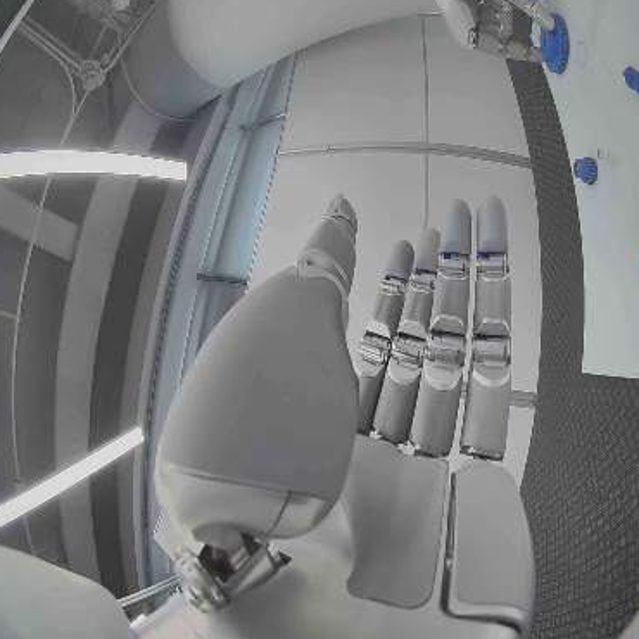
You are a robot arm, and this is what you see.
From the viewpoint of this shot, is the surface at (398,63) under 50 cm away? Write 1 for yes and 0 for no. 0
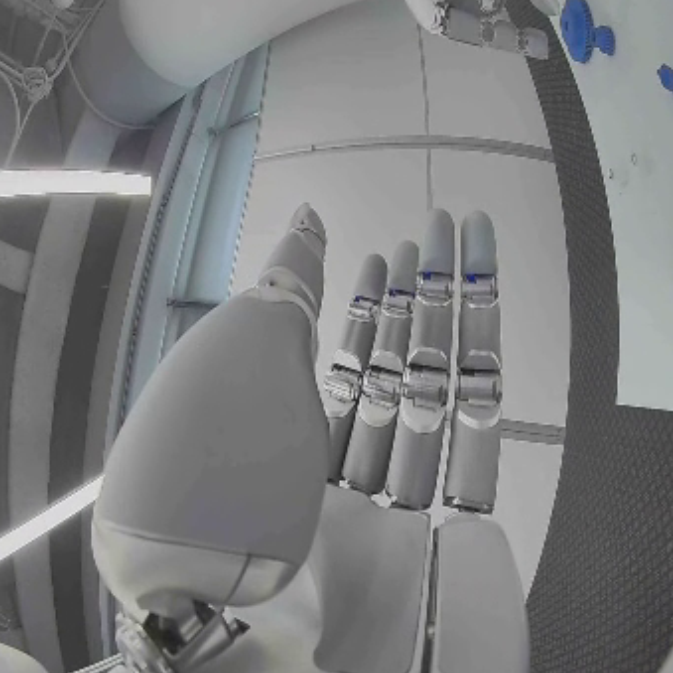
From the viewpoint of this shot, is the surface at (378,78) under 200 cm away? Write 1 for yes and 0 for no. 1
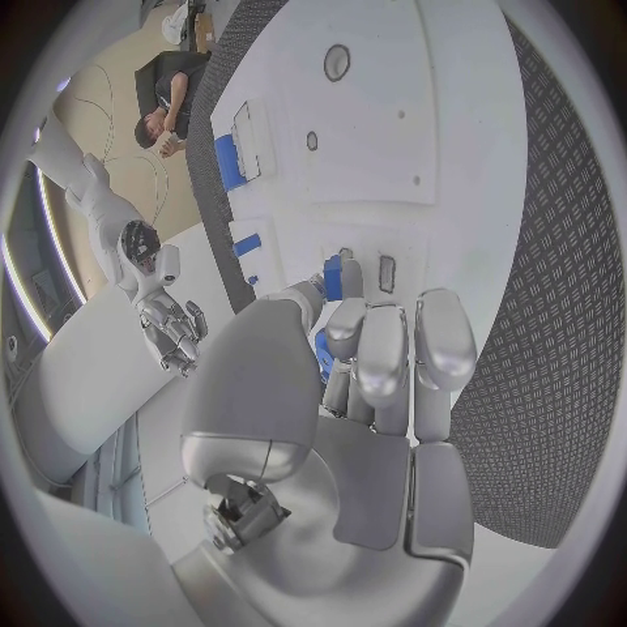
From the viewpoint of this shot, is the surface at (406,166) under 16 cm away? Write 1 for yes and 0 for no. 1
